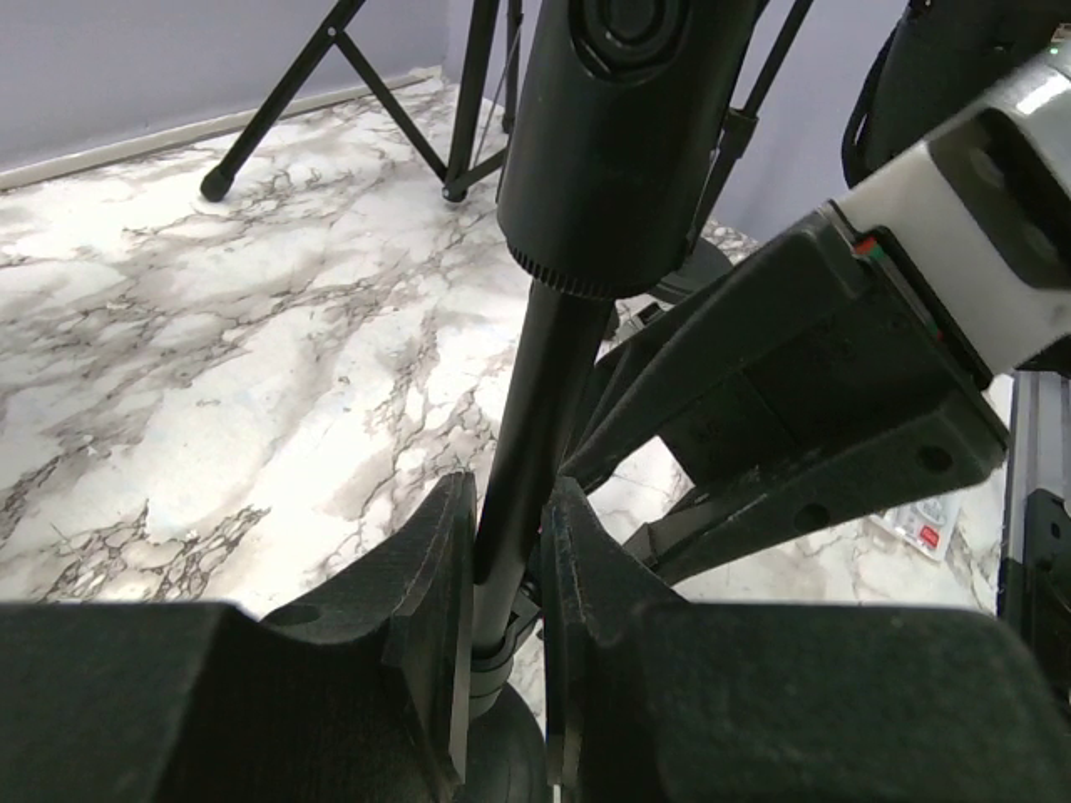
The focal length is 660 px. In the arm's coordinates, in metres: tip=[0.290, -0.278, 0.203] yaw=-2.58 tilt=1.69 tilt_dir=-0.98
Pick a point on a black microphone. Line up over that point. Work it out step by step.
Black microphone: pixel (616, 134)
Going straight down, the gripper lands at: (419, 769)
Error right in the image ≈ -0.008 m, ignoring height (the point only appears right of the landing spot because of the viewpoint)
Error up in the image ≈ -0.030 m, ignoring height (the point only appears above the landing spot because of the viewpoint)
Image right, in the arm's axes = (cos(yaw), sin(yaw)) = (cos(-2.58), sin(-2.58)) = (-0.846, -0.533)
Image up, in the arm's axes = (-sin(yaw), cos(yaw)) = (0.533, -0.846)
Move = error right · image right + error up · image up = -0.008 · (-0.846, -0.533) + (-0.030) · (0.533, -0.846) = (-0.009, 0.030) m
New position = tip + move = (0.290, -0.278) + (-0.009, 0.030) = (0.281, -0.248) m
Length of the move = √((-0.009)² + 0.030²) = 0.031 m
Lined up to begin with (within 0.02 m)? 0.031 ≥ 0.02, so no
